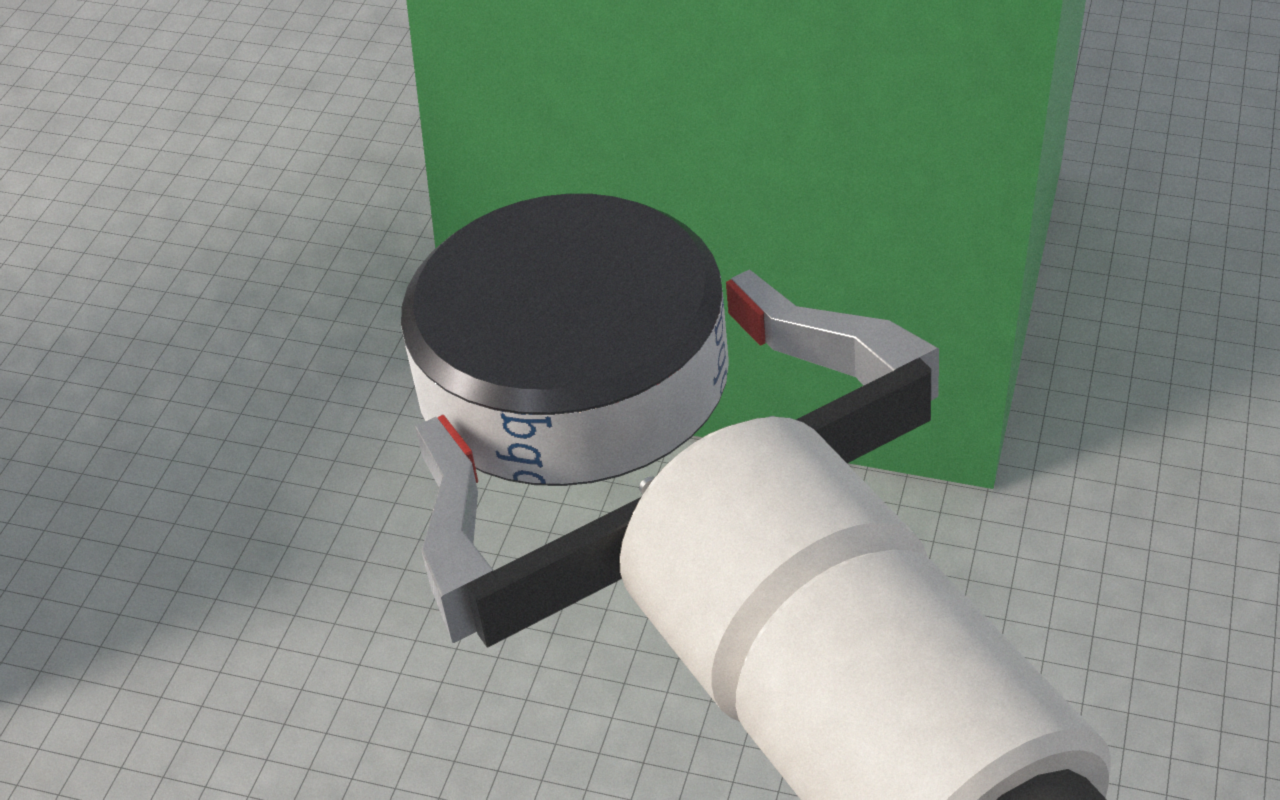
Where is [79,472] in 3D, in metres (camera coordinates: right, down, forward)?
(-0.439, 0.057, 1.584)

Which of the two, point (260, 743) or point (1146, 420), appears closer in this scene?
point (260, 743)

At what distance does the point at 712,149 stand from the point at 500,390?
0.913 meters

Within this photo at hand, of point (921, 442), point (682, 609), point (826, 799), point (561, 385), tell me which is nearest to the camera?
point (826, 799)

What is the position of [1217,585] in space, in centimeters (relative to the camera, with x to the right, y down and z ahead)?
(42.1, 13.5, 147.5)

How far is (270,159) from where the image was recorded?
1.877 m

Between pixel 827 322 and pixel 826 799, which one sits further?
pixel 827 322

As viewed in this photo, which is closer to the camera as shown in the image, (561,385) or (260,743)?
(561,385)

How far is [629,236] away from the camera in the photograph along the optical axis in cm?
54.1

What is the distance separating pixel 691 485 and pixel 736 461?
0.038ft

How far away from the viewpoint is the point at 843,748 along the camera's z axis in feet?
1.370

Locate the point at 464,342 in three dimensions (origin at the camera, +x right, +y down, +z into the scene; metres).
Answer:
(-0.045, -0.015, 0.517)

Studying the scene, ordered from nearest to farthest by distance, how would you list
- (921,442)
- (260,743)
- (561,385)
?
(561,385)
(260,743)
(921,442)

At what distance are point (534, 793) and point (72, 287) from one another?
67.9 cm

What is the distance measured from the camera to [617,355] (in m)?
0.509

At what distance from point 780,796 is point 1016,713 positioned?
0.961 meters

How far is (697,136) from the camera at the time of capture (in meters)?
1.394

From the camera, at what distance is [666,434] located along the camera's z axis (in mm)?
520

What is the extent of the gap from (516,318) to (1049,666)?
979 millimetres

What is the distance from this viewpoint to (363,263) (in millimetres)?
1764

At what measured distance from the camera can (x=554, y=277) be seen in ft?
1.746

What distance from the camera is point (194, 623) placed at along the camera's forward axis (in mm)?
1469

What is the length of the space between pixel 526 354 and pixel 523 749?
906mm
